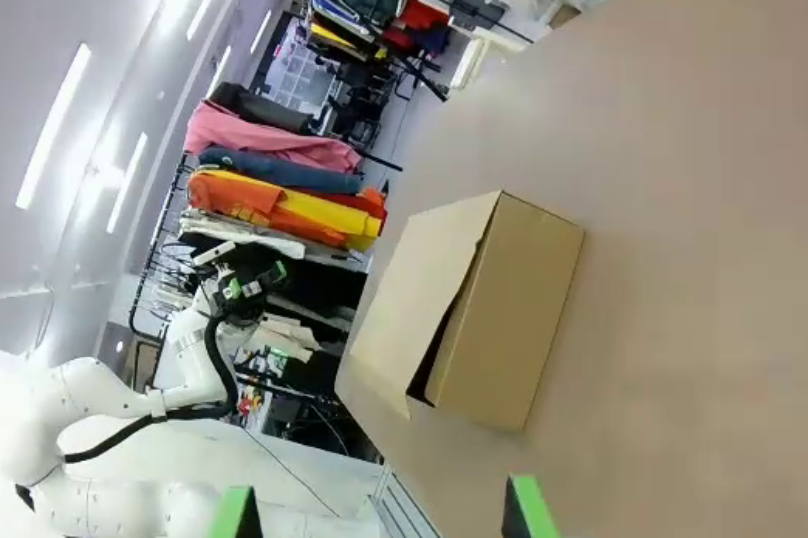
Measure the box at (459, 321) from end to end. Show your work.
True size ≈ 17.8 cm
Endpoints: (431, 403), (505, 193)
Size in the image = √((505 − 431)² + (403 − 193)²) = 223 px
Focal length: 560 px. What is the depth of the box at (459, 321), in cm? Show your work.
Distance from the camera = focal length × true size / size in the image = 560 × 17.8 / 223 = 44.7 cm
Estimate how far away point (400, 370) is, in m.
0.497
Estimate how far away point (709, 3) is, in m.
0.332
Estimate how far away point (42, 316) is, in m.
3.930
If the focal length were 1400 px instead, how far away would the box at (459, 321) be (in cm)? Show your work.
Distance from the camera = focal length × true size / size in the image = 1400 × 17.8 / 223 = 111.7 cm
